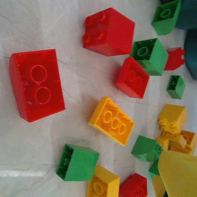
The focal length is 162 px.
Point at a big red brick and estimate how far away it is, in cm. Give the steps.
Position in the image: (35, 84)
Edges: (30, 51), (41, 117)
Size in pixels = √((41 − 30)² + (117 − 51)²) = 67 px
Real size ≈ 4.7 cm
Depth = focal length × real size / size in pixels = 162 × 4.7 / 67 = 11.4 cm
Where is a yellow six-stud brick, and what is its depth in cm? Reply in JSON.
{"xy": [111, 120], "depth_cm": 17.3}
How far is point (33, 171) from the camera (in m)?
0.146
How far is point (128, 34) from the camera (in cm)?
15.6
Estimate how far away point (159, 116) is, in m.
0.282
